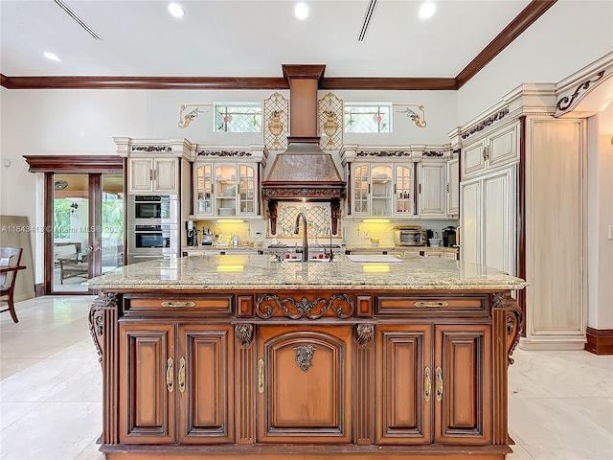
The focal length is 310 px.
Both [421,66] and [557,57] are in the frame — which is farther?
[421,66]

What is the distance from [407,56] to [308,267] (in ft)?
13.2

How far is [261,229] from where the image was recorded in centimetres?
530

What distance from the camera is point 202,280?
5.06ft

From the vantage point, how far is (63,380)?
248 cm

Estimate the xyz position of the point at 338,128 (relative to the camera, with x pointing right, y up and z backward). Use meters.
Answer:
(0.55, 1.74, -5.31)

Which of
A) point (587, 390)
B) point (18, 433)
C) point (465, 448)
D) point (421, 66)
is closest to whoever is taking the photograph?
point (465, 448)

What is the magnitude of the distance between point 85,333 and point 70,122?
12.1 ft

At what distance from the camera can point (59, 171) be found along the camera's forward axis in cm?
518

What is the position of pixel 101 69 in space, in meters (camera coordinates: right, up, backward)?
(-3.27, 2.55, -4.91)

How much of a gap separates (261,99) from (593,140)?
4434 millimetres

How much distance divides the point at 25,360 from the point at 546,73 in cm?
599

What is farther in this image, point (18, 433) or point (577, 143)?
point (577, 143)

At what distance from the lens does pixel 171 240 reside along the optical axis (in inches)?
182

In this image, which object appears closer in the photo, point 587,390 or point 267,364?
point 267,364

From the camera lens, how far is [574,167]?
118 inches

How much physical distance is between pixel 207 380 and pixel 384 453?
37.1 inches

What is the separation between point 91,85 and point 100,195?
183cm

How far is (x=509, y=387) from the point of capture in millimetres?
2398

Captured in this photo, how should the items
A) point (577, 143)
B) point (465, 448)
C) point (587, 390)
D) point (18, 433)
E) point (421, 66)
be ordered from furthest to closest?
point (421, 66), point (577, 143), point (587, 390), point (18, 433), point (465, 448)

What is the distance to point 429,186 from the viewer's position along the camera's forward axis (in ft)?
16.4

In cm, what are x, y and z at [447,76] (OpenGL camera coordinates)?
(236, 257, -516)

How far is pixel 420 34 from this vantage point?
157 inches
